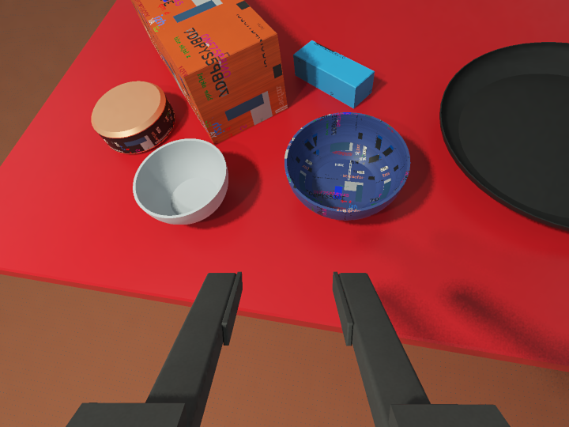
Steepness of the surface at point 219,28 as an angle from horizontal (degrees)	0
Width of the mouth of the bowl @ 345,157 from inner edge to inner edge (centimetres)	10.1
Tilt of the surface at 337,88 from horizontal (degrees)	90
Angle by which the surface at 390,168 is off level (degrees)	55
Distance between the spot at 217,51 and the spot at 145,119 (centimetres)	11.1
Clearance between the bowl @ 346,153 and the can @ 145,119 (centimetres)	15.6
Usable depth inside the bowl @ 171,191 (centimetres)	3.8
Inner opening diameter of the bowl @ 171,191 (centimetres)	8.1
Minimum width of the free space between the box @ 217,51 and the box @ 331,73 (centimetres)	3.5
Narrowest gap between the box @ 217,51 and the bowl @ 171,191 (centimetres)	2.8
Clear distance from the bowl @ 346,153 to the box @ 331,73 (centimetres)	5.4
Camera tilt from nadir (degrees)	29
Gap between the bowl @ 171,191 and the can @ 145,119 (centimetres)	4.9
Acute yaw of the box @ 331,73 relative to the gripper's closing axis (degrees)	44
